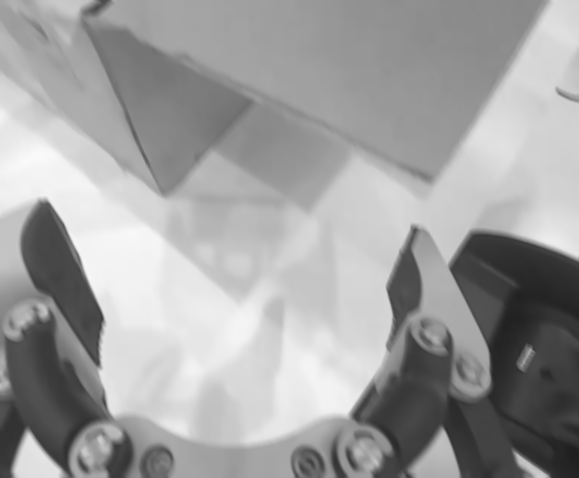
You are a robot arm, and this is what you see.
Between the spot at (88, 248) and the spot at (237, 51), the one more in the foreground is the spot at (237, 51).
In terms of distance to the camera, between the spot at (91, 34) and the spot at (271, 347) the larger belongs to the spot at (271, 347).
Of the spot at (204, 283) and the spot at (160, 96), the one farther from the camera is the spot at (204, 283).
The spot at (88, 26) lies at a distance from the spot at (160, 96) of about 2.4 inches.
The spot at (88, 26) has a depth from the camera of 4.3 inches.
